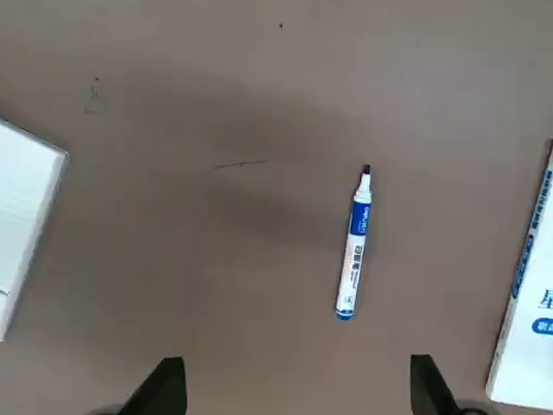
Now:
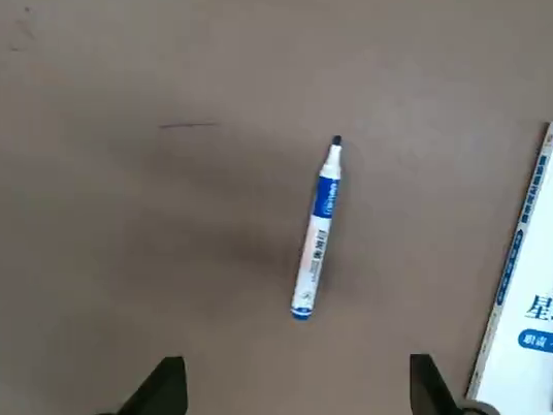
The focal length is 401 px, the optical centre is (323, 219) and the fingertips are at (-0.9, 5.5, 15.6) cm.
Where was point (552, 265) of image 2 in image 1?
out of view
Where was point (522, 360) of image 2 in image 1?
[536, 344]
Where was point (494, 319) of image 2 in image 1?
[511, 309]
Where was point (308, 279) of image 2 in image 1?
[349, 286]
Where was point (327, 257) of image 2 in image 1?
[364, 267]
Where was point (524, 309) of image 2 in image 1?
[537, 301]
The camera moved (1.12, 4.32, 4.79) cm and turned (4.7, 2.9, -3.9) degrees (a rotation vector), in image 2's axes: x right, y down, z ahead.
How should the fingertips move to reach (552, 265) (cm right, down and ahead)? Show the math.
Match in image 1: out of view, so can't triangulate
Depth ~ 28.5 cm
Right of the camera ~ 16.5 cm
Down from the camera ~ 3.3 cm
Offset = (right, down, depth) - fingertips = (16.5, 3.3, 28.5) - (-0.9, 5.5, 15.6) = (17.4, -2.2, 12.9) cm
Between the fingers? no
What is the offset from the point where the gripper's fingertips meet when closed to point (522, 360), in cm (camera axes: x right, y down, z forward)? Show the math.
Match in image 1: (536, 344)
Lens distortion: small
With the camera's turn undone = (536, 344) rotated by (-4.7, -2.9, 3.9) degrees = (507, 391)
Shift in y = 391 - 360 = 31 px
Pixels from centre = 391 - 219 = 172 px
Depth = (focal length * move down - pixels from centre * move ahead) / shift = (401 * 4.32 - 172 * 4.79) / 31 = (1732.32 - 823.88) / 31 = 908.44 / 31 = 29.3 cm
Right of the camera ~ 14.8 cm
Down from the camera ~ 10.4 cm
Offset = (right, down, depth) - fingertips = (14.8, 10.4, 29.3) - (-0.9, 5.5, 15.6) = (15.7, 4.9, 13.7) cm
Between the fingers? no
